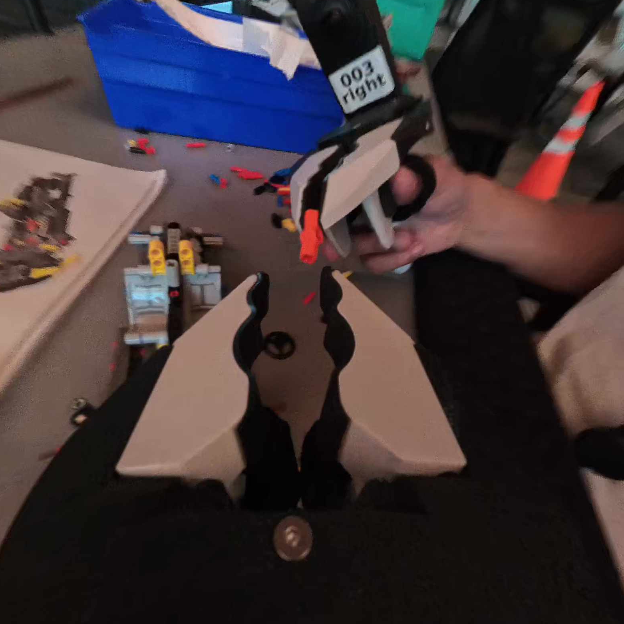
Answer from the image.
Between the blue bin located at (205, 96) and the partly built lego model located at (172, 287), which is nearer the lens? partly built lego model
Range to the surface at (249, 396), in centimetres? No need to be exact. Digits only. 8
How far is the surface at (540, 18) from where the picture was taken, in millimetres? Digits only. 943
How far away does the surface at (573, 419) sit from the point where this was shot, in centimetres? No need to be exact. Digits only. 25
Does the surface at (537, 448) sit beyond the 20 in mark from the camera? No
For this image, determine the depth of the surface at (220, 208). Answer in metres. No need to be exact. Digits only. 0.33
